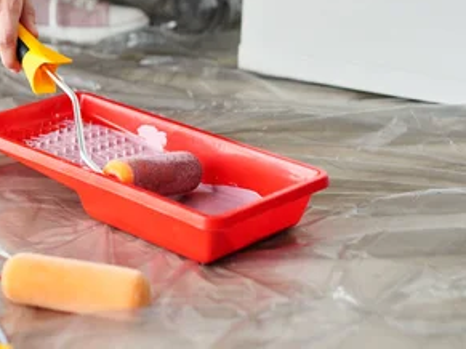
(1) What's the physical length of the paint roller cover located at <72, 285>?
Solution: 0.13 metres.
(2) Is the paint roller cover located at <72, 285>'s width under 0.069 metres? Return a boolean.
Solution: True
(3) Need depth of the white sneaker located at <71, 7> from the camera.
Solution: The depth is 2.24 metres.
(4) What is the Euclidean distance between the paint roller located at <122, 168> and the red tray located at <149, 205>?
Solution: Best guess: 0.05 metres.
